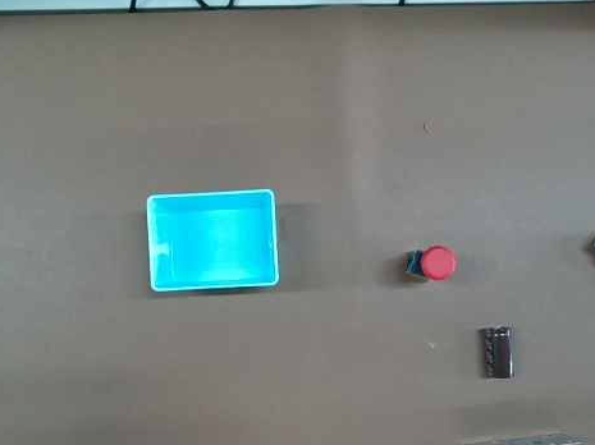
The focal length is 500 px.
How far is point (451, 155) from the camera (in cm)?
62.8
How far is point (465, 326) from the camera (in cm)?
62.8
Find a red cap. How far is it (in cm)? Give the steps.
Location: (438, 262)
Endpoints: (420, 262), (454, 262)
Apparent size = 454 - 420 = 34 px
Real size ≈ 3.9 cm
Distance = focal length * real size / apparent size = 500 * 3.9 / 34 = 57.4 cm
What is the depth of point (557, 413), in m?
0.628
